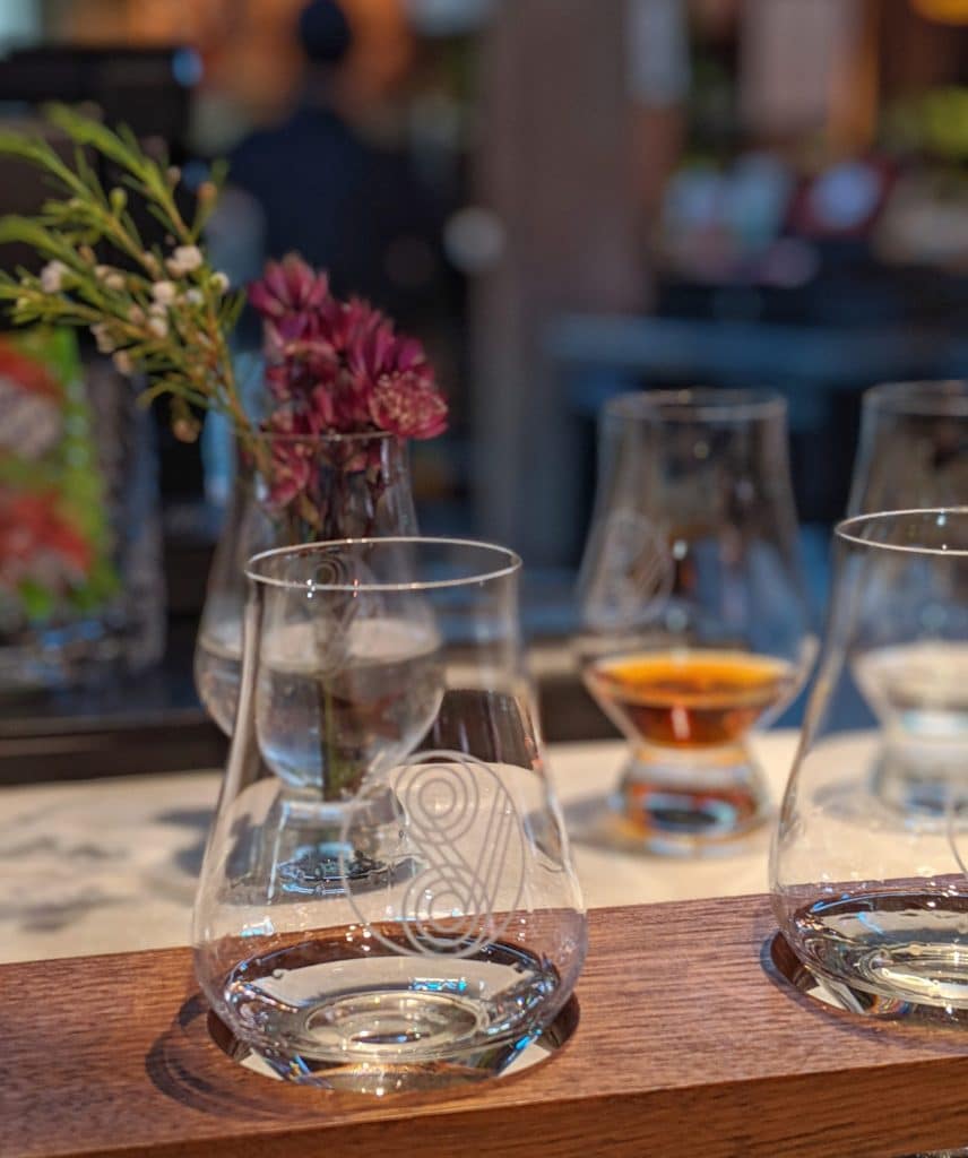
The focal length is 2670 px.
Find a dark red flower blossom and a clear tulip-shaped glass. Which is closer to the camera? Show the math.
Dark red flower blossom: pixel (335, 372), depth ~ 59.0 cm
Clear tulip-shaped glass: pixel (388, 824), depth ~ 46.4 cm
Compare the depths: 46.4 < 59.0
Answer: clear tulip-shaped glass
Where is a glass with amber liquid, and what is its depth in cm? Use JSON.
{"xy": [693, 610], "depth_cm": 69.3}
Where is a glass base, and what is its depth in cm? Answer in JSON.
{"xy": [387, 1014], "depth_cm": 47.5}
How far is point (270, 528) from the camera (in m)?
0.617
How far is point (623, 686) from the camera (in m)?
0.691
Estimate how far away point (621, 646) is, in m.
0.695
